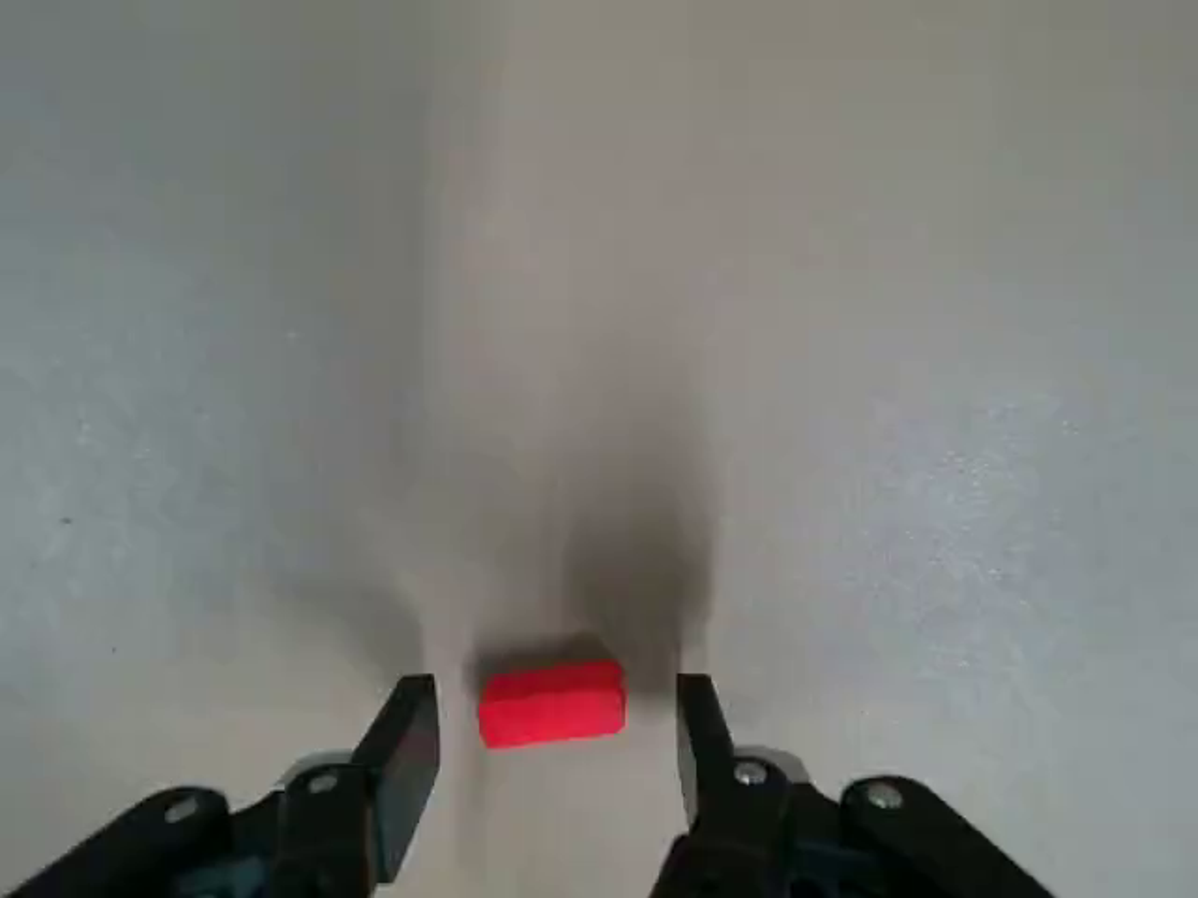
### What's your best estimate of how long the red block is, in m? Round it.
0.03m

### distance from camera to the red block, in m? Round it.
0.16m

